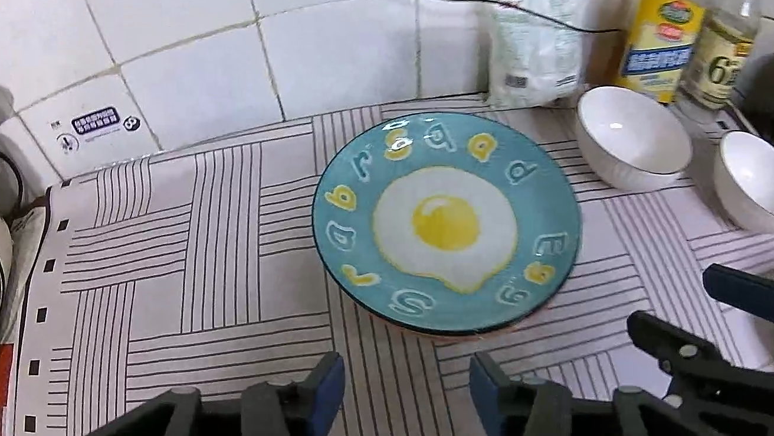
which is bigger, the large white bowl at column 631, row 140 or the blue fried-egg plate at column 448, row 223, in real life?
Answer: blue fried-egg plate
Horizontal direction for moving the large white bowl at column 631, row 140 to the blue fried-egg plate at column 448, row 223? (left/right)
Answer: left
Say whether the blue fried-egg plate at column 448, row 223 appears up or down from the large white bowl at column 631, row 140 in the image.
Answer: down
